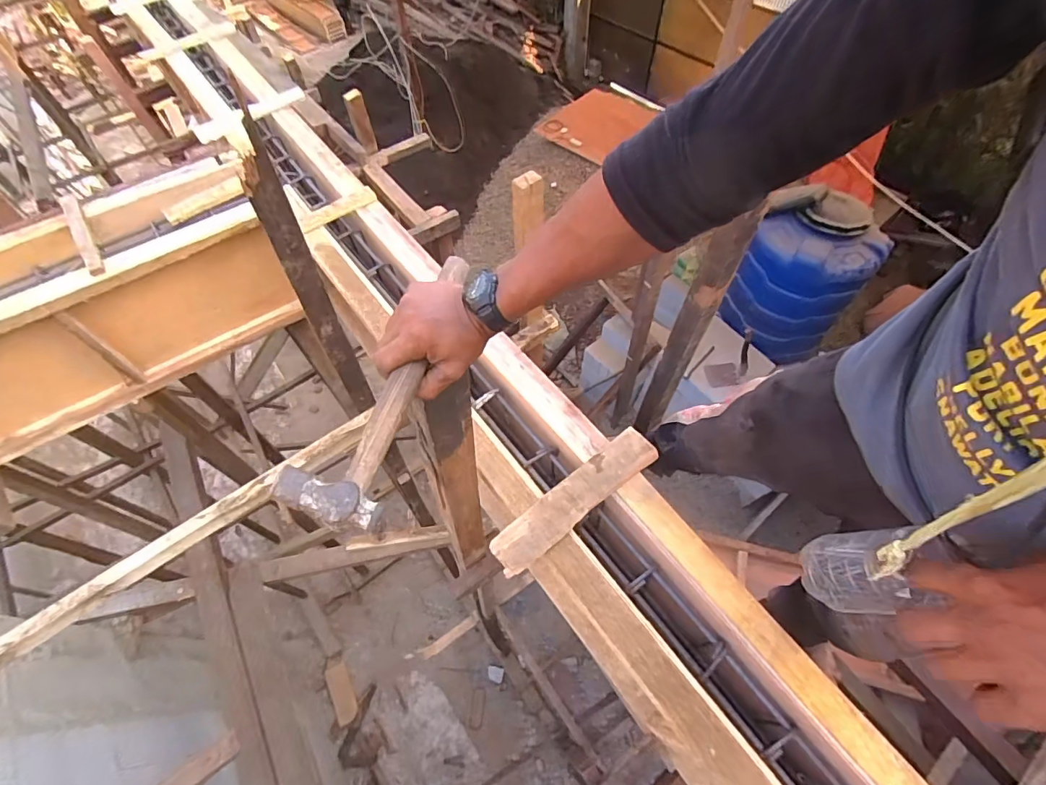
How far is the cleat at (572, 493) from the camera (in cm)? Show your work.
Edges: (499, 562), (644, 438)
Physical size across the view ≈ 34.8 cm
Apparent size = √((644 - 499)² + (562 - 438)²) = 191 px
Focal length ≈ 470 px
Depth = focal length · physical size / apparent size = 470 · 34.8 / 191 = 85.6 cm
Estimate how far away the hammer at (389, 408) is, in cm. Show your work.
Edges: (453, 257), (319, 524)
Physical size across the view ≈ 29.1 cm
Apparent size = √((453 - 319)² + (524 - 257)²) = 299 px
Depth = focal length · physical size / apparent size = 470 · 29.1 / 299 = 45.7 cm
